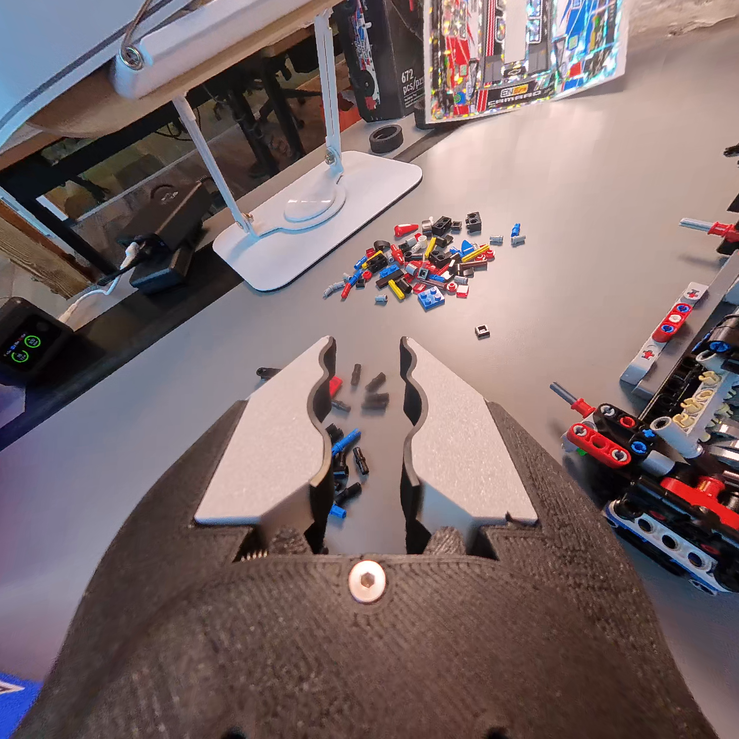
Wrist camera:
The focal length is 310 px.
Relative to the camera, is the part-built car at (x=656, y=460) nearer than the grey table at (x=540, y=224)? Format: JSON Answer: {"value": true}
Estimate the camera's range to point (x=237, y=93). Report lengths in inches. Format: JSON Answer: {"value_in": 57.5}
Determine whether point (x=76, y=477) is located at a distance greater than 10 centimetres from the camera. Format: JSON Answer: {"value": true}
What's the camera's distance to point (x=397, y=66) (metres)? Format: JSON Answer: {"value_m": 0.392}
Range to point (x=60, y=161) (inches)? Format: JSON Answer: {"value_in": 45.0}
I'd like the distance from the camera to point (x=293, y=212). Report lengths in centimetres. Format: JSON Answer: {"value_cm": 34.7}
